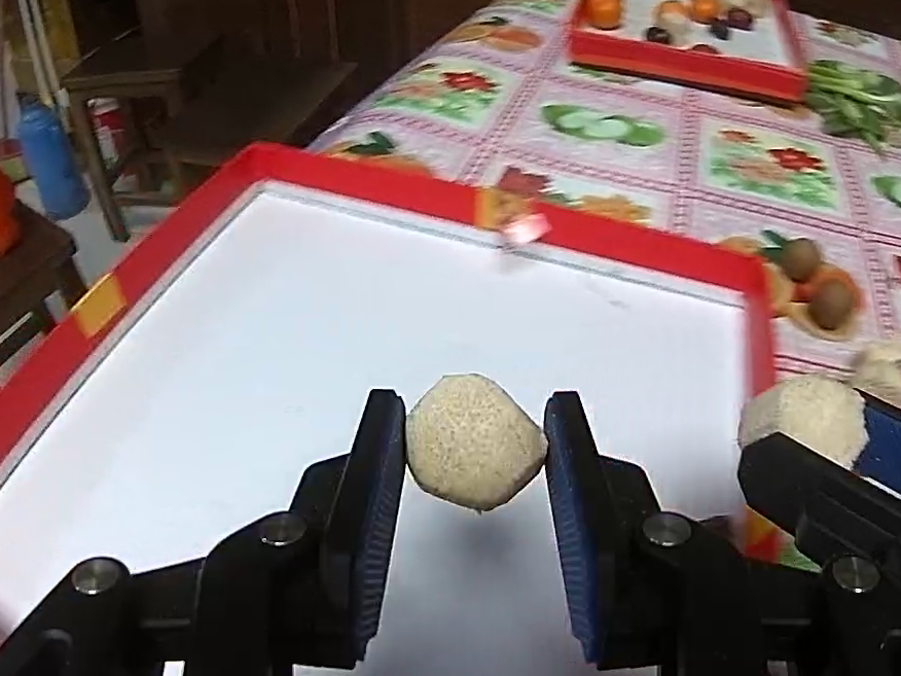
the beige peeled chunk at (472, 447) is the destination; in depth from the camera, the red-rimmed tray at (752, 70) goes closer
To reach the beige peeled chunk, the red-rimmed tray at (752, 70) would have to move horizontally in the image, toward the left.
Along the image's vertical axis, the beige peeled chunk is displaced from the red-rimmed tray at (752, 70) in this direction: down.
